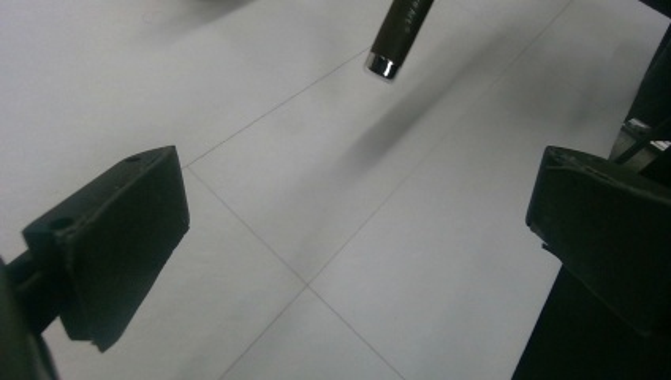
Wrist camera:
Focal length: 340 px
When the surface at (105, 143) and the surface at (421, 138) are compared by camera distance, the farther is the surface at (421, 138).
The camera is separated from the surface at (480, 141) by 25.2 centimeters.
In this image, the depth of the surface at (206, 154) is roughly 19.5 centimeters.
